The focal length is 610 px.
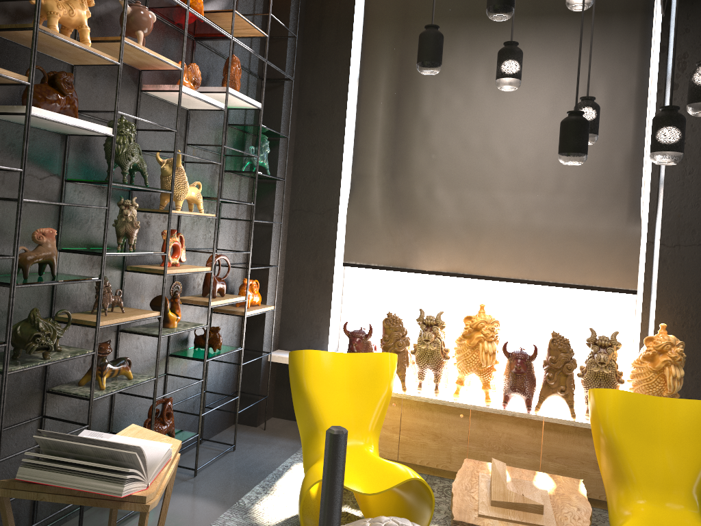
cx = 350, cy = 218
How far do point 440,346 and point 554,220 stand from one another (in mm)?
1293

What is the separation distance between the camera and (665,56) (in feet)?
13.9

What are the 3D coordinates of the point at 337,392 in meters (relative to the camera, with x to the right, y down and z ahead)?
(-0.07, 1.00, 3.48)

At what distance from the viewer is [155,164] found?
11.7 feet

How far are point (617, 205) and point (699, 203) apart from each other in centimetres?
51

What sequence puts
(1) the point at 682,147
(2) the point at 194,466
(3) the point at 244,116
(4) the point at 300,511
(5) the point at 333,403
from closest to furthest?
(1) the point at 682,147, (4) the point at 300,511, (5) the point at 333,403, (2) the point at 194,466, (3) the point at 244,116

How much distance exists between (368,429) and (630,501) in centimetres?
136

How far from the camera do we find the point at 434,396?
4.06 metres

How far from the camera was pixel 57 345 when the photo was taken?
2.71 metres

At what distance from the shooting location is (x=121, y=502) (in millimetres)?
2164

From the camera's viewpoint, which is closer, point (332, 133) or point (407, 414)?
point (407, 414)

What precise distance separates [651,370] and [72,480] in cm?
311

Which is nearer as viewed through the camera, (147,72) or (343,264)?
(147,72)

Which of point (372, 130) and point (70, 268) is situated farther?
point (372, 130)

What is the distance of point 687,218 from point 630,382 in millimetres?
1151

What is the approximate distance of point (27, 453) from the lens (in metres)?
2.16

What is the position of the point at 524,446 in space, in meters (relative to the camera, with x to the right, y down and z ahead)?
(1.11, 1.44, 3.84)

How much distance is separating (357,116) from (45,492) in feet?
11.5

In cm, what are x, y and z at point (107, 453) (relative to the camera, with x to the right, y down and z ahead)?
(-88, 85, 220)

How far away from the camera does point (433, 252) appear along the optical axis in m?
4.66

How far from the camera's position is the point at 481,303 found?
483cm

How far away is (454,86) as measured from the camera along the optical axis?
4677 mm

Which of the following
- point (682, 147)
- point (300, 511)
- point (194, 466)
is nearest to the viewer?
point (682, 147)
